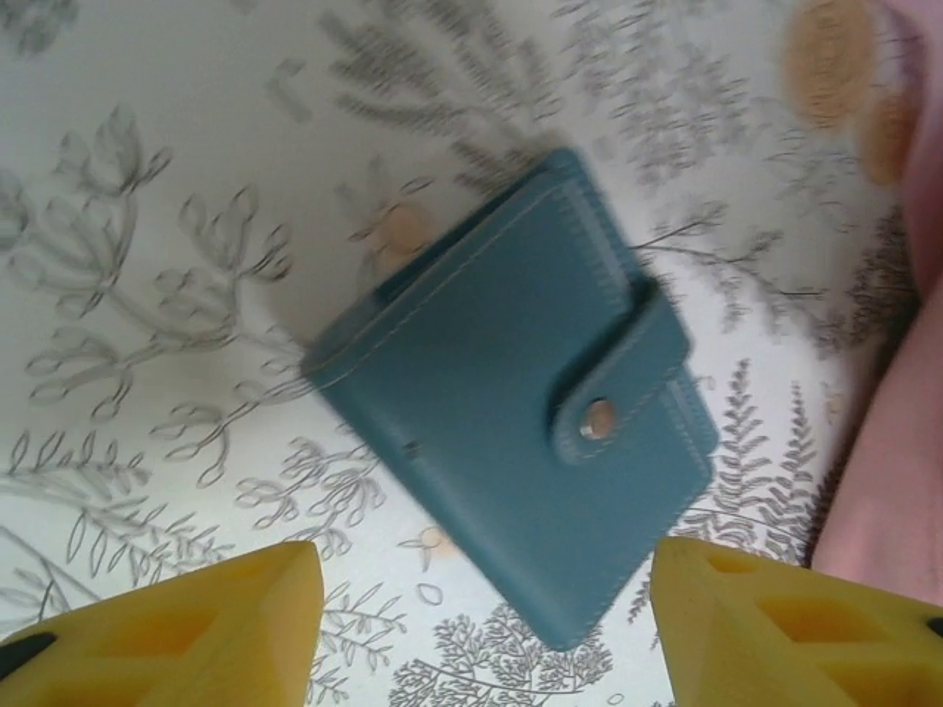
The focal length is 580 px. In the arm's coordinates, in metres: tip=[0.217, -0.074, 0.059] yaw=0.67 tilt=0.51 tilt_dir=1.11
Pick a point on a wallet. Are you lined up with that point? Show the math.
Wallet: pixel (516, 427)
Going straight down, the gripper lands at: (423, 491)
Error right in the image ≈ 0.023 m
Error up in the image ≈ 0.010 m
Image right, in the arm's axes = (cos(yaw), sin(yaw)) = (cos(0.67), sin(0.67)) = (0.784, 0.621)
Image up, in the arm's axes = (-sin(yaw), cos(yaw)) = (-0.621, 0.784)
Move = error right × image right + error up × image up = 0.023 × (0.784, 0.621) + 0.010 × (-0.621, 0.784) = (0.012, 0.022) m
New position = tip + move = (0.217, -0.074) + (0.012, 0.022) = (0.229, -0.052) m
Distance to move = √(0.012² + 0.022²) = 0.025 m
Lined up (within 0.02 m)? 0.025 ≥ 0.02, so no
